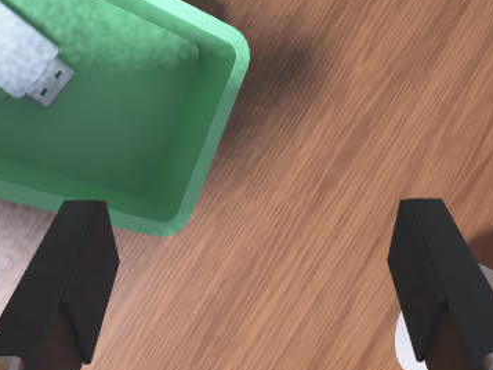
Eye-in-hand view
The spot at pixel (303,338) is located 0.17 meters from the end effector's fingertips.
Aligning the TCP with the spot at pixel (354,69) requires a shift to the right.
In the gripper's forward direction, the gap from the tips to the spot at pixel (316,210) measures 0.11 meters.
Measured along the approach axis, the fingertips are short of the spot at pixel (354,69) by 0.14 meters.
